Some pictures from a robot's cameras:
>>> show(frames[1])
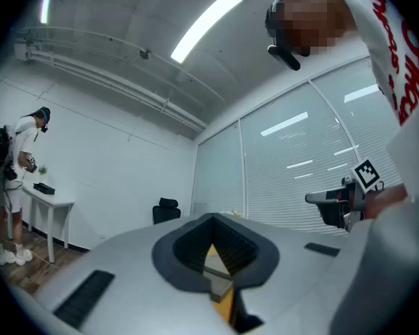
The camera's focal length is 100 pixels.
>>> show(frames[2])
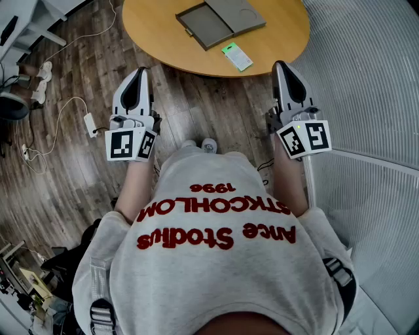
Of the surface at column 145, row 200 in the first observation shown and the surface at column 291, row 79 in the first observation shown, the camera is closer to the surface at column 291, row 79 in the first observation shown.
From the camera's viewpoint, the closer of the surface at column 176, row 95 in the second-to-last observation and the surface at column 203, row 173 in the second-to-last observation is the surface at column 203, row 173 in the second-to-last observation.
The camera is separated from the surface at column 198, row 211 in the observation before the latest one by 5.6 ft.
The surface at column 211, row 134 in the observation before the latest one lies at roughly 6.6 ft from the camera.
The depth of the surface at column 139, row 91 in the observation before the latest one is 4.6 ft.
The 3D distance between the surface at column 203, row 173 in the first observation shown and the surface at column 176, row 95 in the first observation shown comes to 7.1 ft.
